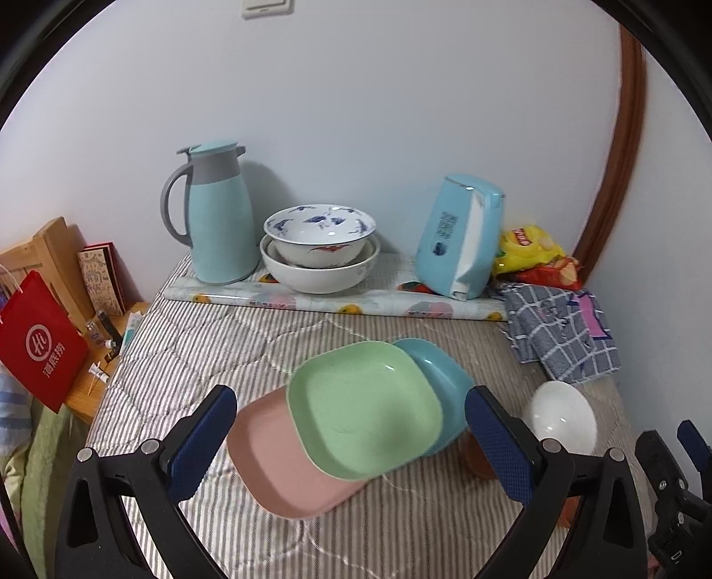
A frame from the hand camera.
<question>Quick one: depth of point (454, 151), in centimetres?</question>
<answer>43.5 centimetres.</answer>
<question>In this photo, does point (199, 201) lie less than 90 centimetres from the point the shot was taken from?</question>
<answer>Yes.</answer>
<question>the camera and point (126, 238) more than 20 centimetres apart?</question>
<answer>Yes.</answer>
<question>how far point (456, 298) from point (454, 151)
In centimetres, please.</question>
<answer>28.5 centimetres.</answer>
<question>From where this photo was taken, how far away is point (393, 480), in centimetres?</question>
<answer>25.4 centimetres.</answer>
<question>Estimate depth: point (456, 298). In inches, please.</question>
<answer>17.6 inches.</answer>
